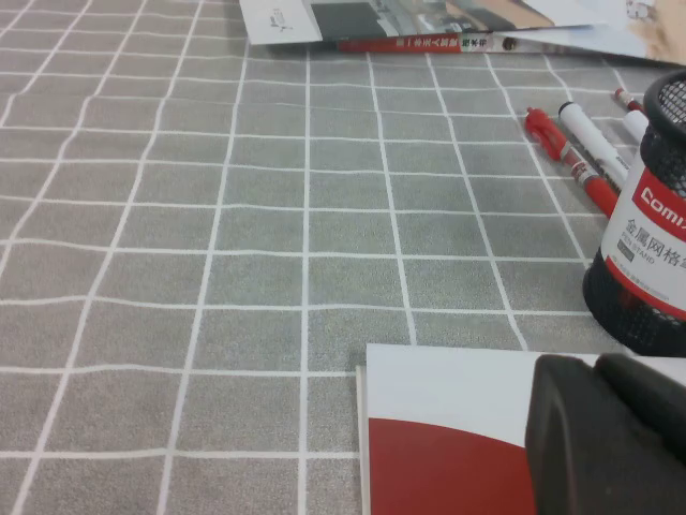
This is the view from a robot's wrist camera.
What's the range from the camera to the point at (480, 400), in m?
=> Depth: 0.260 m.
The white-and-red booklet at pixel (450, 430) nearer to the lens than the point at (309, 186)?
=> Yes
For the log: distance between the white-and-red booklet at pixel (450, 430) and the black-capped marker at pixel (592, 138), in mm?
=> Roughly 244 mm.
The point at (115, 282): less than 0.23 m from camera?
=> No
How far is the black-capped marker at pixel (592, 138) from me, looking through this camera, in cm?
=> The camera is 40.9 cm from the black-capped marker at pixel (592, 138).
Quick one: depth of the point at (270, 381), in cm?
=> 26.9 cm, roughly.
